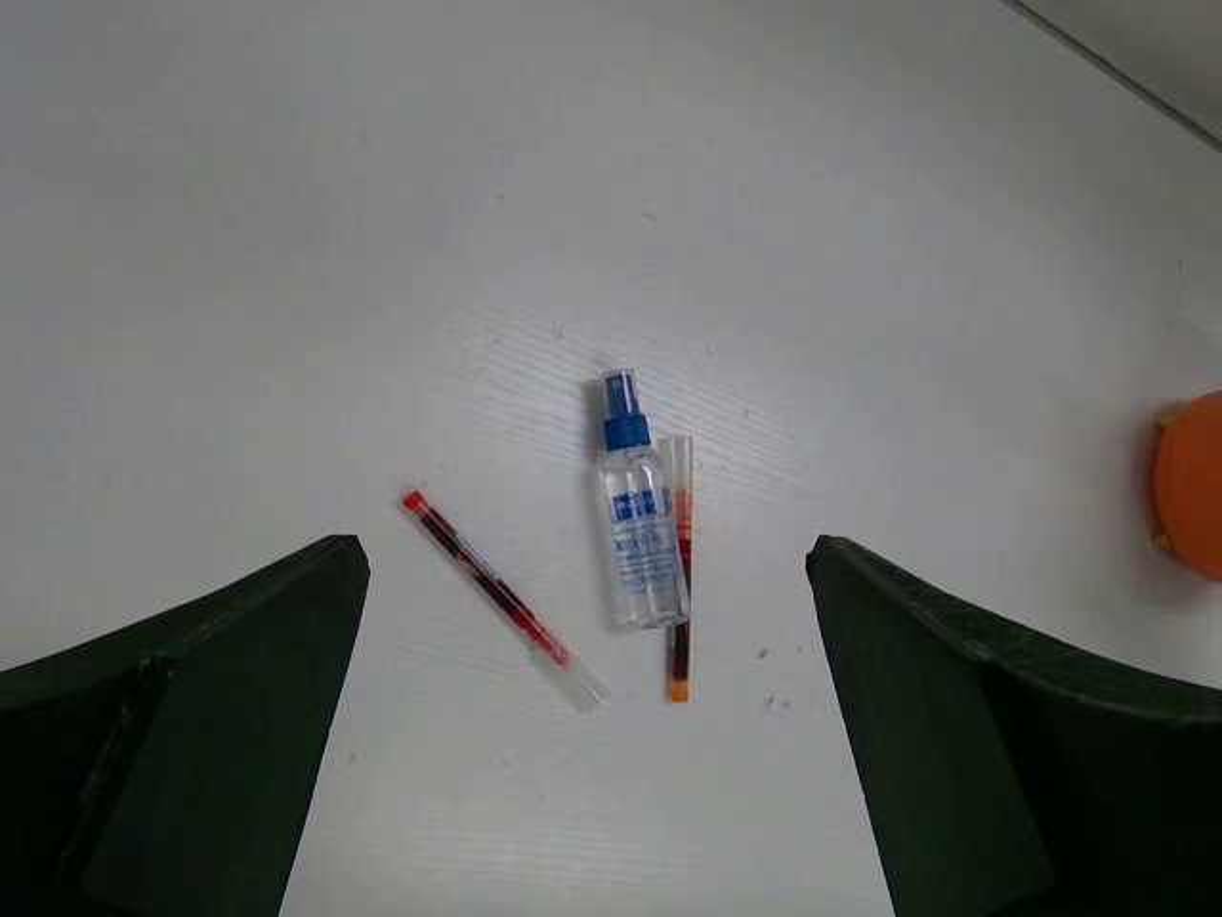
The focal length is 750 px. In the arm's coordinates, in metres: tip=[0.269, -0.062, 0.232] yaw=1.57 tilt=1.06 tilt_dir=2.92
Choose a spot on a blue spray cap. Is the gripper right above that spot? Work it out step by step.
Blue spray cap: at (627, 432)
Where the gripper would land: (433, 558)
Error right in the image ≈ 0.090 m
Error up in the image ≈ 0.062 m
Image right, in the arm's axes = (cos(yaw), sin(yaw)) = (cos(1.57), sin(1.57)) = (0.001, 1.000)
Image up, in the arm's axes = (-sin(yaw), cos(yaw)) = (-1.000, 0.001)
Move = error right × image right + error up × image up = 0.090 × (0.001, 1.000) + 0.062 × (-1.000, 0.001) = (-0.062, 0.090) m
New position = tip + move = (0.269, -0.062) + (-0.062, 0.090) = (0.207, 0.028) m
Length of the move = √((-0.062)² + 0.090²) = 0.109 m
Lined up (within 0.02 m)? 0.109 ≥ 0.02, so no
